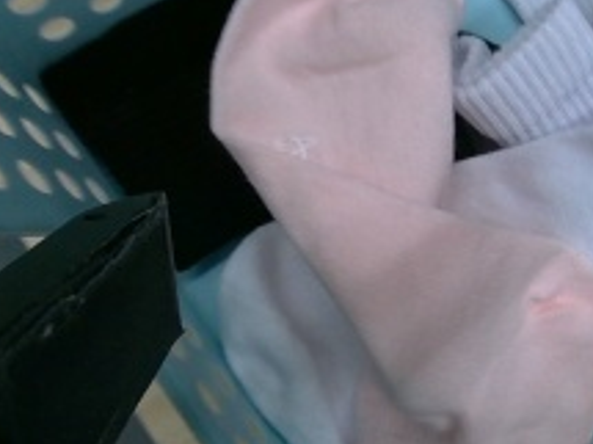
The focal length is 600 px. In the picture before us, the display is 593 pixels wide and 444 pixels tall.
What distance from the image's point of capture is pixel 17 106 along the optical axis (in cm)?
15.7

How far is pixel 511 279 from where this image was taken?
0.142 m

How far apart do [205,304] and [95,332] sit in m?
0.104

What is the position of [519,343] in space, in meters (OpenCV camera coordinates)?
(0.058, 0.032, 0.150)

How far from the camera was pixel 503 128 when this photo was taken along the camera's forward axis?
0.494 ft

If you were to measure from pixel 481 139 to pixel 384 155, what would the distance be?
0.119ft

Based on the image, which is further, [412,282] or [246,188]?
[246,188]

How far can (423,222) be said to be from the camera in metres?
0.134

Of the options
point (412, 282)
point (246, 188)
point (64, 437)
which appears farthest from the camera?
point (246, 188)

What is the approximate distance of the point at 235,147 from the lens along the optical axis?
141mm

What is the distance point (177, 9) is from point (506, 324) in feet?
0.427

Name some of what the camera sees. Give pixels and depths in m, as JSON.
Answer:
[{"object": "pink sock", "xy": [404, 241], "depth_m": 0.134}]

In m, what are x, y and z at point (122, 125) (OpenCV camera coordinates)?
(-0.048, -0.028, 0.181)

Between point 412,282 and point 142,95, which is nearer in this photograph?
point 412,282

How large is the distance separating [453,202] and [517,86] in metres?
0.035

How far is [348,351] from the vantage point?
168 millimetres

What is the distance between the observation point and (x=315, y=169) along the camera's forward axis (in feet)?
0.446

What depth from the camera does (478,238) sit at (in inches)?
5.31
